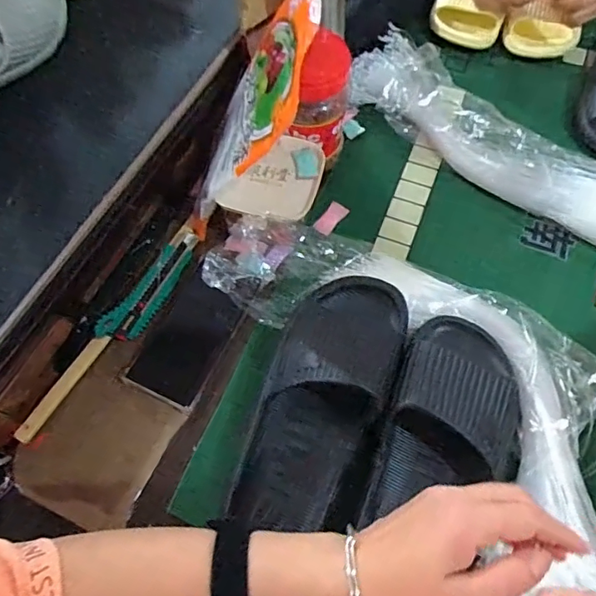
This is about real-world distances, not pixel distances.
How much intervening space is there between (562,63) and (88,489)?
82.0 cm

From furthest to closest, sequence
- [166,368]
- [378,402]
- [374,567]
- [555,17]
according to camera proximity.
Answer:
1. [555,17]
2. [166,368]
3. [378,402]
4. [374,567]

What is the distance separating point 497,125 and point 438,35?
0.23m

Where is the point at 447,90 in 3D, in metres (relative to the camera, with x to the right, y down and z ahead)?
(0.185, -0.258, 0.654)

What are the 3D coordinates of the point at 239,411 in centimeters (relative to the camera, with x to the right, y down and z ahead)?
(-5.5, 10.6, 46.3)

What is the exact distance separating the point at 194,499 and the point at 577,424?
344 mm

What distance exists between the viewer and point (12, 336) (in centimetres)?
42.3

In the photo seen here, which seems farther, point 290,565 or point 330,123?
point 330,123

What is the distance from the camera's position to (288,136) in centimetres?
56.8

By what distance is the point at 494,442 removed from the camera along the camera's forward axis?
422 mm

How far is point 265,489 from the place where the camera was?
1.405ft

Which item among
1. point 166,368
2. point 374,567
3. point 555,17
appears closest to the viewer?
point 374,567

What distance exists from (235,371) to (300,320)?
84 mm

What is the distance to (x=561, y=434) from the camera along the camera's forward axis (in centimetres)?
45.9

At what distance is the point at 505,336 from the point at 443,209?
0.606 feet

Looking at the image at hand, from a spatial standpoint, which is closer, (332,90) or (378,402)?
(378,402)

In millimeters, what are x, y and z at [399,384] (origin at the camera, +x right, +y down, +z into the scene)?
(86, 74, 432)

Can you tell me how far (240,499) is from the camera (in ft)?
1.40

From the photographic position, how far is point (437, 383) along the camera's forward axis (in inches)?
17.44

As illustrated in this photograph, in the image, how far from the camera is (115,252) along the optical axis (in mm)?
521

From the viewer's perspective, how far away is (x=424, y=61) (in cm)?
67.0

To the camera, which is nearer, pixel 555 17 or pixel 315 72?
pixel 315 72

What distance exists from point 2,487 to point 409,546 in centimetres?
57.3
